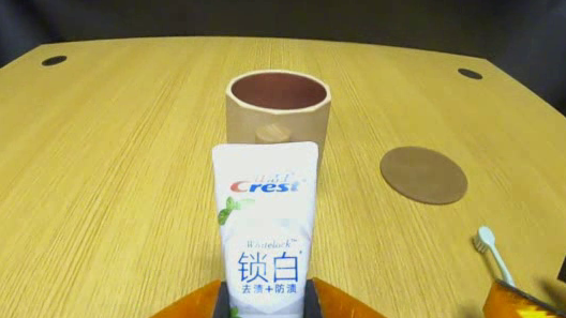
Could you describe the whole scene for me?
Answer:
A gripper with orange fingers holds a white Crest tube over a light wooden table. Behind the tube is a tan mug with a dark reddish-brown inside, and to the right are a round brown coaster and a small pale toothbrush. The area beyond the table is dark.
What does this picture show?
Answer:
It shows a gripper holding a tube of toothpaste in front of a mug on a wooden table, with a coaster and a toothbrush nearby.
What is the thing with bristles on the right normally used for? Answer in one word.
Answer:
Brushing
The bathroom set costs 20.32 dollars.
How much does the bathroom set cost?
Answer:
The bathroom set costs 20.32 dollars.
Which of these is closer to the viewer: the white toothpaste tube at (x=265, y=259) or the light wooden table at (x=15, y=206)?
Answer:
white toothpaste tube
